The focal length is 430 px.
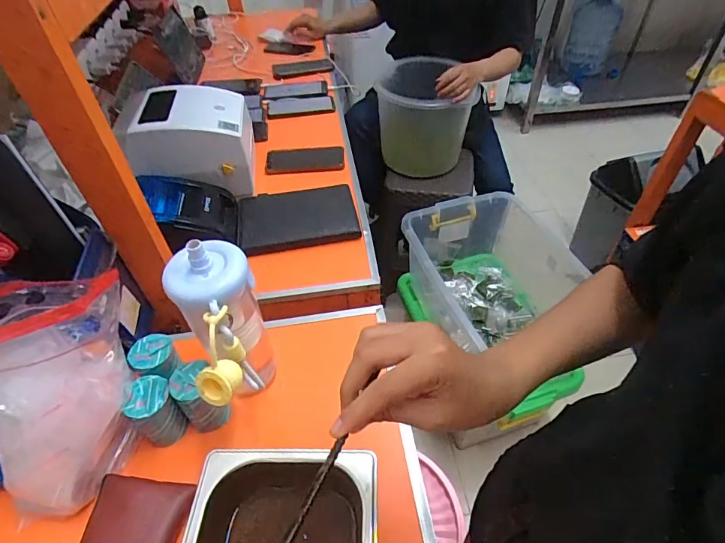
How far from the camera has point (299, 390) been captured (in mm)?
568

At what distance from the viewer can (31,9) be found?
36.8cm

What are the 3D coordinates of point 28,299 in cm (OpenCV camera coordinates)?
(-33.5, 2.8, 42.8)

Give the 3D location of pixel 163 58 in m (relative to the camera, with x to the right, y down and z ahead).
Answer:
(-0.553, -0.592, 1.190)

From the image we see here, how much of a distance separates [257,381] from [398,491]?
26.9 centimetres

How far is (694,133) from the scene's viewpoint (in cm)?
129.6

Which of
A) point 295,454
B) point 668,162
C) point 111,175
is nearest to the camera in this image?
point 295,454

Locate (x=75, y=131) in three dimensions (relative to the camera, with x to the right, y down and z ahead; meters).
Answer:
(-0.299, -0.146, 0.445)

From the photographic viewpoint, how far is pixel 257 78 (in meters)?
1.208

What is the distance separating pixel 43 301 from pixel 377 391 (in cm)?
38.9

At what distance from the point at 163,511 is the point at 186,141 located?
562mm

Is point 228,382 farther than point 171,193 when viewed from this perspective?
No

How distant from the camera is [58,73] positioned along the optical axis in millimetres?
407

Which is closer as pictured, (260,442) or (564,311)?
(564,311)

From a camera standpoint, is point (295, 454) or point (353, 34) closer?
point (295, 454)

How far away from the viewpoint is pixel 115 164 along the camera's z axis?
0.481m

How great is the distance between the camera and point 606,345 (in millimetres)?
361

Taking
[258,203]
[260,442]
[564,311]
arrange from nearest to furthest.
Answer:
[564,311]
[260,442]
[258,203]

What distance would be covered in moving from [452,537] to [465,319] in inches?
23.67

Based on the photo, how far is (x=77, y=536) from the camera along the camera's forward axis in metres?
0.456

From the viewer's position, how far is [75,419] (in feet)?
1.406

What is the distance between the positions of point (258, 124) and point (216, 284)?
70.1 cm

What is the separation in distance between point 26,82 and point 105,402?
0.325 metres
